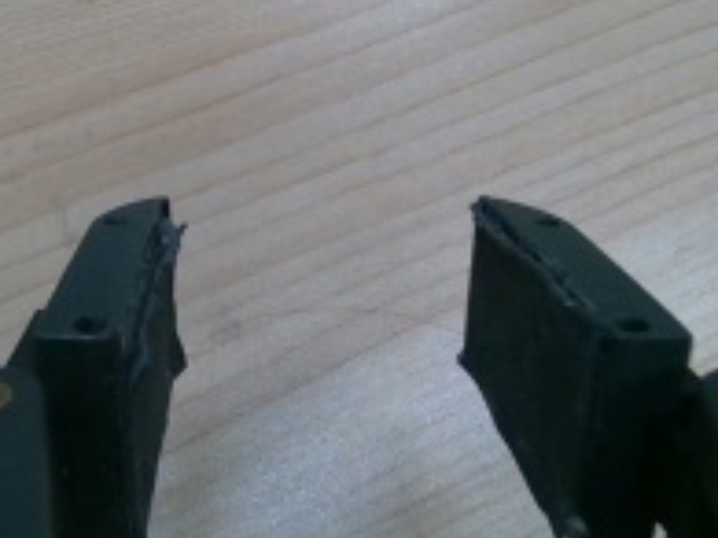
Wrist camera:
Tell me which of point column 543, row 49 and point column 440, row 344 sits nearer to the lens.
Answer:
point column 440, row 344
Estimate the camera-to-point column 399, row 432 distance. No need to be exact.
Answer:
14cm
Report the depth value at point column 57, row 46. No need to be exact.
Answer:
17cm
